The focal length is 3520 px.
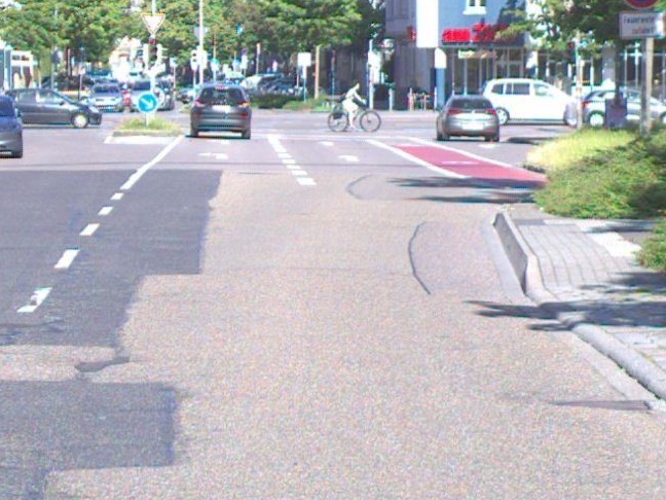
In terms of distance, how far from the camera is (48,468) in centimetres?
1370

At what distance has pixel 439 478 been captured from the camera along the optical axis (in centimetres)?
1349

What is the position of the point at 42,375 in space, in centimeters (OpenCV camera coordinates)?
(-147, 63, 1780)

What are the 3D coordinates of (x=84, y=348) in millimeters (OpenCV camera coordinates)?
(-1366, 537, 19360)

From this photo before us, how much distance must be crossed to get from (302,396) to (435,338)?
3941 millimetres

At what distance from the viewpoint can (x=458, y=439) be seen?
1490 centimetres

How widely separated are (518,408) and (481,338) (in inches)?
165

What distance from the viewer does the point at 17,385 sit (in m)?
17.1

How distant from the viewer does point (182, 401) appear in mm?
16377

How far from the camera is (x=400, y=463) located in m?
14.0

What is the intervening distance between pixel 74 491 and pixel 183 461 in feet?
3.62

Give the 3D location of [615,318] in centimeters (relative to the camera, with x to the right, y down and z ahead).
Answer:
(179, 43, 2242)

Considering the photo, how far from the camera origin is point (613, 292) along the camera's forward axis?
24.9 m

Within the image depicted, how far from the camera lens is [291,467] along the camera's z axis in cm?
1371

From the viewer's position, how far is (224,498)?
12804 mm
